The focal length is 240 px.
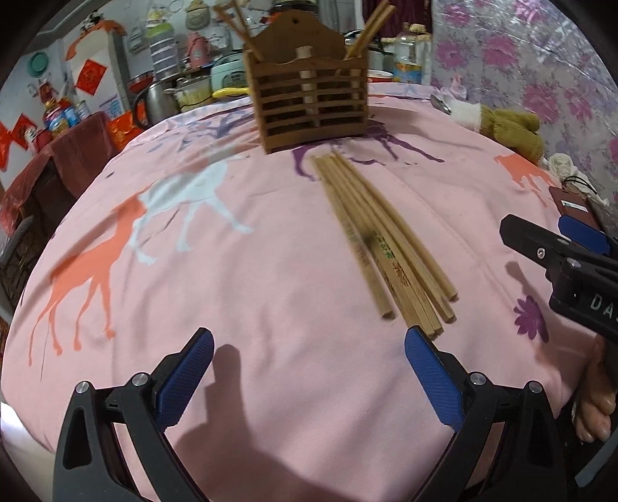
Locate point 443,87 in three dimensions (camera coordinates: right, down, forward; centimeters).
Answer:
(44.9, -59.3, 53.9)

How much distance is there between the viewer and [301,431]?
8.5cm

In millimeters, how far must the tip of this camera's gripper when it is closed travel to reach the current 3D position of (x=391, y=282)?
53

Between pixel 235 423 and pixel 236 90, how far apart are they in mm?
870

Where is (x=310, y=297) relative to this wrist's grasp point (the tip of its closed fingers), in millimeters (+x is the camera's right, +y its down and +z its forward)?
(0, -16, 2)

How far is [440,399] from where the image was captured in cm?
6.7

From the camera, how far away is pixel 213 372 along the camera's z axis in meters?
0.105

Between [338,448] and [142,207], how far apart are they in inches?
10.94

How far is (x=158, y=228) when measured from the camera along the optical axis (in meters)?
0.189

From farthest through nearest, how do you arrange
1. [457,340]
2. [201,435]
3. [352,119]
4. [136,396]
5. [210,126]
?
[210,126], [352,119], [457,340], [201,435], [136,396]

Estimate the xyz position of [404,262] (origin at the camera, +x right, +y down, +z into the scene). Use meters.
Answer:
(0.058, 0.000, 0.140)

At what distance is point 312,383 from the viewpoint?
0.101 meters

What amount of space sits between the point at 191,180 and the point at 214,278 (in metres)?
0.159

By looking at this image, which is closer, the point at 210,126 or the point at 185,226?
the point at 185,226

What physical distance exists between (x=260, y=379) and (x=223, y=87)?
94.8 centimetres

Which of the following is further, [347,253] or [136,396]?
[347,253]

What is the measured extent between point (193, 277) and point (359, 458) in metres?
0.144

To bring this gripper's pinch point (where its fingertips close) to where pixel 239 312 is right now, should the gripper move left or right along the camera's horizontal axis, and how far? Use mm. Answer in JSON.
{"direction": "left", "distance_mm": 40}

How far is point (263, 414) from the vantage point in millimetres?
91

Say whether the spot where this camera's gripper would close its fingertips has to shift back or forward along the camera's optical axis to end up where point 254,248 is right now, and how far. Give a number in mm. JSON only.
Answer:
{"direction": "forward", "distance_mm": 31}

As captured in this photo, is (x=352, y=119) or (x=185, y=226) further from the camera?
(x=352, y=119)

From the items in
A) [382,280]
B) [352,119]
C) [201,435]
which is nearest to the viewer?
[201,435]

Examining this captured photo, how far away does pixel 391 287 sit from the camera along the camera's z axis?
13.0cm

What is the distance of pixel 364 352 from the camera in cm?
10.9

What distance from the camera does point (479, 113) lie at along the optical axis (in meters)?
0.267

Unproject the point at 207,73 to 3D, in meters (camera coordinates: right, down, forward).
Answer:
(-0.871, -1.610, 1.389)

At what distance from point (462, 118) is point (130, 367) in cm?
52.2
